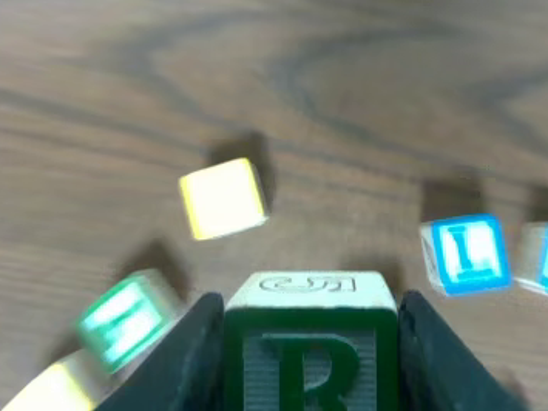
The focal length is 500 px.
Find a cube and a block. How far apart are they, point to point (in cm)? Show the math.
Cube: at (463, 251), depth ~ 22.5 cm
Block: at (309, 353), depth ~ 7.6 cm
Gap across the image ~ 7.4 cm
Depth gap = 22.5 - 7.6 = 14.9 cm
Straight-line distance = sqrt(gap across the image**2 + depth gap**2) = sqrt(7.4**2 + 14.9**2) = 16.6 cm
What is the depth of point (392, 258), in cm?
25.5
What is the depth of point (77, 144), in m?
0.27
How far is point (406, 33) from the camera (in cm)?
27.5
